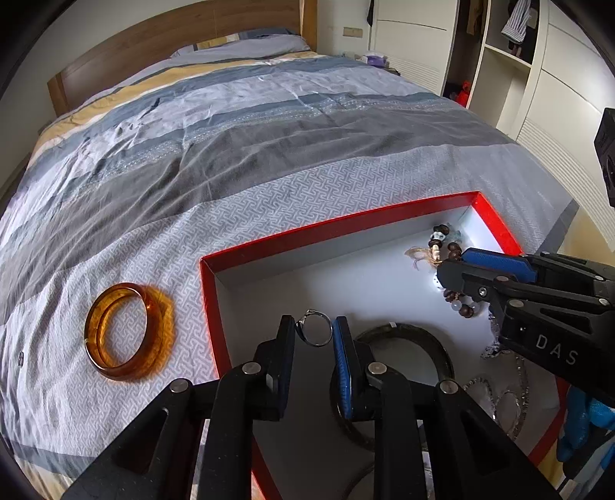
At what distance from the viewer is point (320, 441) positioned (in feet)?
0.32

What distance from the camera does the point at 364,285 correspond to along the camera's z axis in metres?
0.15

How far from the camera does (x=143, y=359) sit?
0.375 ft

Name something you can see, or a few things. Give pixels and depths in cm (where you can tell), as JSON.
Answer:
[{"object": "striped bedspread", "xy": [250, 135], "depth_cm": 27.1}, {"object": "small silver ring", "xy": [315, 333]}, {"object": "wooden headboard", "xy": [154, 42]}, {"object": "red-rimmed white box", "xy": [292, 240], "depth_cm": 12.7}, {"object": "amber bangle", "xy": [127, 331]}, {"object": "dark bangle", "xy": [408, 335]}]

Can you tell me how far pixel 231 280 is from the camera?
0.439 feet

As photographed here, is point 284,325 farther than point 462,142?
No

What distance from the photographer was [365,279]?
151mm

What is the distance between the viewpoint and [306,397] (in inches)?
4.43

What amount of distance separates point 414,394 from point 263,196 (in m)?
0.18

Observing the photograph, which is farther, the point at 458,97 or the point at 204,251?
the point at 458,97

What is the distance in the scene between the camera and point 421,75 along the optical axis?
1.05 m

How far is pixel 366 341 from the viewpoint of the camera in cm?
12.7

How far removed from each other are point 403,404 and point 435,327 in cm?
9.0

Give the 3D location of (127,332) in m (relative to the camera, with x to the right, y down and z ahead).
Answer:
(-0.134, 0.051, 0.127)

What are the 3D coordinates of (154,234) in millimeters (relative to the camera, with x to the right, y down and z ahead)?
(-139, -25, 174)

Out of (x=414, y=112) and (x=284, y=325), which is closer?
(x=284, y=325)

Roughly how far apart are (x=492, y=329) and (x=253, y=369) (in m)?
0.16

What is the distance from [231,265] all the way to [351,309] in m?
0.07
